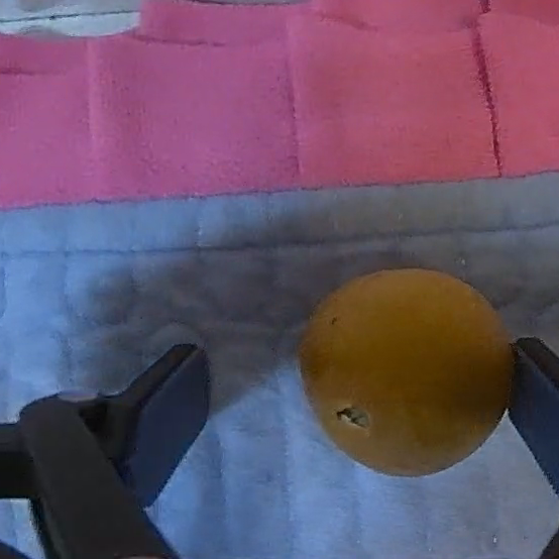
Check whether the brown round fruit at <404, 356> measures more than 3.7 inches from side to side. No
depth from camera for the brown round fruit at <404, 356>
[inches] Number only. 5.2
